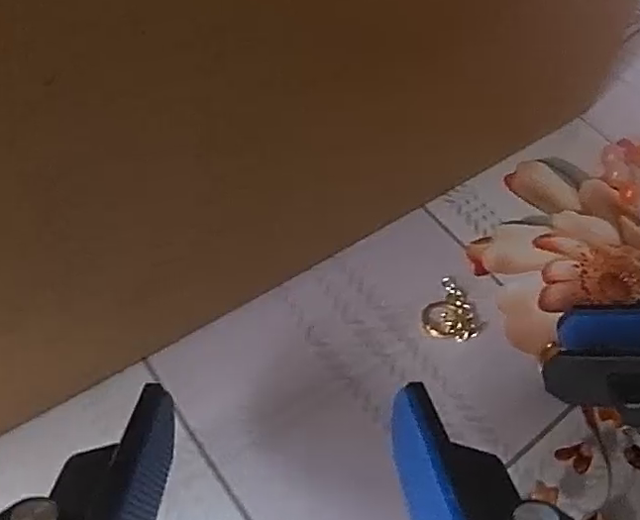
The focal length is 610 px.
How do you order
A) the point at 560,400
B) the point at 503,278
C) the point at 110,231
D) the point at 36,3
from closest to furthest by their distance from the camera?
1. the point at 36,3
2. the point at 110,231
3. the point at 560,400
4. the point at 503,278

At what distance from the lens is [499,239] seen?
0.626 ft

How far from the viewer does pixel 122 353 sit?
0.14 m

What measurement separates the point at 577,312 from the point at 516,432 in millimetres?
37

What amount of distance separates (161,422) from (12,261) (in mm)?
41

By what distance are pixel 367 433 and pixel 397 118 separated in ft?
0.25

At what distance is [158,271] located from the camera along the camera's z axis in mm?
126

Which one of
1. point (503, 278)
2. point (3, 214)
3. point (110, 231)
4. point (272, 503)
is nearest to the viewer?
point (3, 214)

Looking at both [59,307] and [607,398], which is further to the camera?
[607,398]

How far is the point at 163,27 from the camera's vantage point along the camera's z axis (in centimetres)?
8.1

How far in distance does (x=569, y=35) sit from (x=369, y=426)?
13.3cm

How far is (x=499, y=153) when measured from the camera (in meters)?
0.20

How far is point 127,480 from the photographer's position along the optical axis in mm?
86

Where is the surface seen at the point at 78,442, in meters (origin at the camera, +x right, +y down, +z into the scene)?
(-0.058, 0.045, 0.135)

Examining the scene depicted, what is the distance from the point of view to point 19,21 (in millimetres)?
65

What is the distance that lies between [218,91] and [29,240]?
0.04 m

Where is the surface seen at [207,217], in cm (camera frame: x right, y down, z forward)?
(-2.3, -0.9, 12.3)

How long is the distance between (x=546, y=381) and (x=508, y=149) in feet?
0.30

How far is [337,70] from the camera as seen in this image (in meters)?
0.11

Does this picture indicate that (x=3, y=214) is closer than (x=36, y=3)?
No

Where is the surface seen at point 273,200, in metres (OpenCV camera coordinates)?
(-0.010, -0.013, 0.135)

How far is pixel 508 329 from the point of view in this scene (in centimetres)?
17.0

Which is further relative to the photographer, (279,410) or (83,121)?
(279,410)
